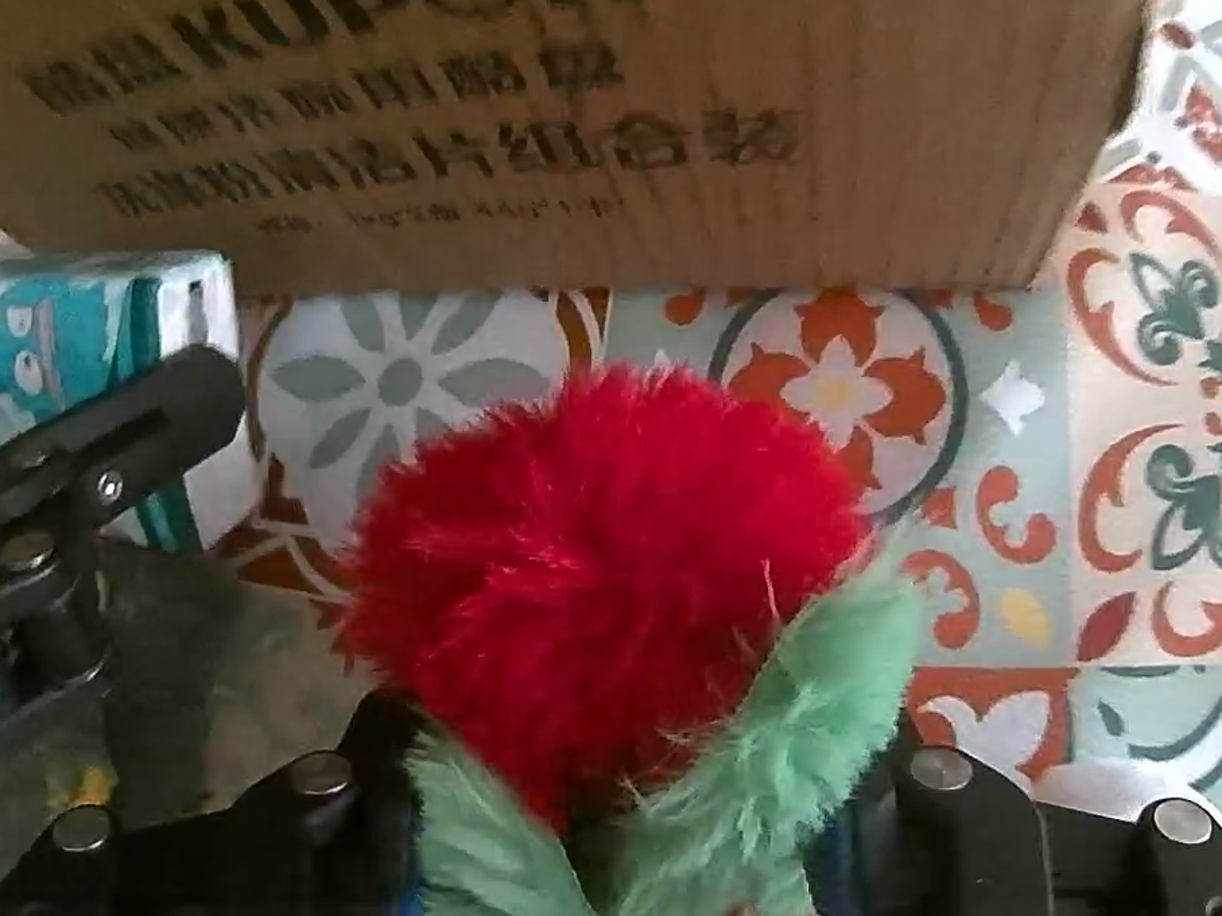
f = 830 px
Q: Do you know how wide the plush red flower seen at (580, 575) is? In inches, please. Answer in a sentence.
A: That'd be about 2.0 in.
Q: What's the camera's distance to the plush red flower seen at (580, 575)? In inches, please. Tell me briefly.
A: About 3.4 in.
